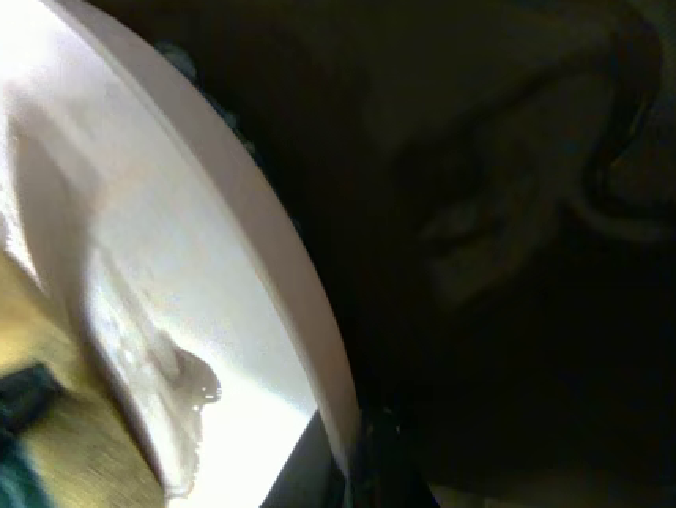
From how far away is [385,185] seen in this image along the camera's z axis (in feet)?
0.277

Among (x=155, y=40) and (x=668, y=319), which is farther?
(x=155, y=40)

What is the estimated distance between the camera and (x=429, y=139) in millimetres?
77

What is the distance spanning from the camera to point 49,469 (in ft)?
0.425

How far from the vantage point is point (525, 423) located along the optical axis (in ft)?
0.270

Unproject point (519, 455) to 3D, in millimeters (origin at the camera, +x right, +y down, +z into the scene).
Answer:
(30, 33, 85)

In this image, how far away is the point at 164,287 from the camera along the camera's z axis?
4.73 inches

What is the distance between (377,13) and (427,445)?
2.97 inches

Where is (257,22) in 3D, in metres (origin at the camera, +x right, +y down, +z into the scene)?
(-0.014, -0.041, 0.090)

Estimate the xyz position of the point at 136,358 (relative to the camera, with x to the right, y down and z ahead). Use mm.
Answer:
(-51, 27, 132)

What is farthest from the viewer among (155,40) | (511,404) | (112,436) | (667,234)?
(112,436)

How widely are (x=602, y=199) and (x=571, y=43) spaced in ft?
0.066

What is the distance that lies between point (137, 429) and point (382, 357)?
0.264 feet

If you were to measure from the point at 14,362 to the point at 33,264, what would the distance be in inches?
0.99

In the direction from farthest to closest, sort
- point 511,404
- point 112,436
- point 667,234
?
point 112,436, point 511,404, point 667,234

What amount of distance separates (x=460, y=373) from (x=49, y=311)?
10.5 centimetres

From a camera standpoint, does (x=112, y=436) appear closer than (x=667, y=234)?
No

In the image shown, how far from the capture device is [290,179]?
9.6 centimetres

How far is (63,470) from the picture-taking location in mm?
131

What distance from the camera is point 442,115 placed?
0.246 ft

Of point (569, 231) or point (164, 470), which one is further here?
point (164, 470)

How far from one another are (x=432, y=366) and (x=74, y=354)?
0.313ft

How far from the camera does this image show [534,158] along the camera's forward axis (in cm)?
6.9
